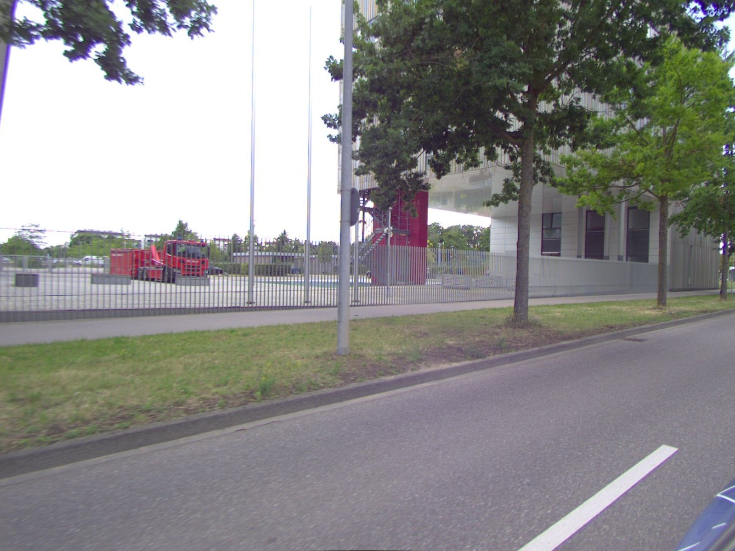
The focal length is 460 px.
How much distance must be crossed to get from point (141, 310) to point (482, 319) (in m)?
8.96

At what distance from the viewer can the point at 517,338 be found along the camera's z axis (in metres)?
9.24

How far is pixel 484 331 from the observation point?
10032 millimetres

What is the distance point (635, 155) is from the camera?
48.7 feet

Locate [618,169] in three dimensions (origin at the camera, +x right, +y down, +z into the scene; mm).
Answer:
(8602, -3509, 15654)

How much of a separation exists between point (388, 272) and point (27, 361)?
12011mm

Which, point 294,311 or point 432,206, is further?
point 432,206

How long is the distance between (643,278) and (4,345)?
37408mm

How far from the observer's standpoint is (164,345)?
7.88 meters

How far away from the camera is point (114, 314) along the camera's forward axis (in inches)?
441

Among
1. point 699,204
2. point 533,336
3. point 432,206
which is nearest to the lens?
point 533,336

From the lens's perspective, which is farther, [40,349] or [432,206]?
[432,206]

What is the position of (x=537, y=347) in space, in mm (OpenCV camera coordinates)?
(3124, 1268, 8395)

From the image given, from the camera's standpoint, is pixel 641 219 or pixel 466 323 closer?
pixel 466 323

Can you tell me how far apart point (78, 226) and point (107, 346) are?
4.41 m

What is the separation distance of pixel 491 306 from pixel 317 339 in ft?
34.6

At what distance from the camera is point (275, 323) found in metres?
11.1

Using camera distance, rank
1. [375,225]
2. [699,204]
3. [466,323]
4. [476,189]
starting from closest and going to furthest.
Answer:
[466,323], [699,204], [476,189], [375,225]

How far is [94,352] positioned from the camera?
7.12m

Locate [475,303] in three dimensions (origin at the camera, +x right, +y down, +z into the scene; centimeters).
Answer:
(449, 111, 1893)

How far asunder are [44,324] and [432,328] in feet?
27.9

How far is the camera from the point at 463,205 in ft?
142

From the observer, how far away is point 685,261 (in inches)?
1583
